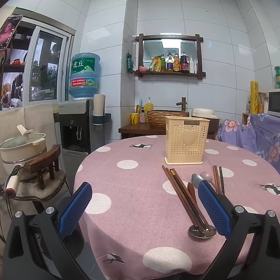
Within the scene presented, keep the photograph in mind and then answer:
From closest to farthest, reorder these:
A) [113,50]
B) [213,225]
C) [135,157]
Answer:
[213,225]
[135,157]
[113,50]

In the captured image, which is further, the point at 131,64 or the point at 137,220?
the point at 131,64

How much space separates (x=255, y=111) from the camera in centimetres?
93.4

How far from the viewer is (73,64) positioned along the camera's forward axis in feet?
2.825

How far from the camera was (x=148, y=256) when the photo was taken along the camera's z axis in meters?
0.129

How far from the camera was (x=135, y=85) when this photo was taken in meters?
1.424

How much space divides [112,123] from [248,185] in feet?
3.609

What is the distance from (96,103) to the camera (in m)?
0.919

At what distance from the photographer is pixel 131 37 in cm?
112.2

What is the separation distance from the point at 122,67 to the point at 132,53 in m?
0.339

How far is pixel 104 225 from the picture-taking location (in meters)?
0.187

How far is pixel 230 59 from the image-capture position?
104.2 cm

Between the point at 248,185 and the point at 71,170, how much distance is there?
1243 millimetres

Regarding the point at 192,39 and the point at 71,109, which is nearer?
the point at 71,109

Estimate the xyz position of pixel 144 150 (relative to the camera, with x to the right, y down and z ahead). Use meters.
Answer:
(0.018, 0.044, 0.575)

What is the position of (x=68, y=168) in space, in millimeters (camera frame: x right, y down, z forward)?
(-666, 259, 1073)

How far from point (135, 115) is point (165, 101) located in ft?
1.217
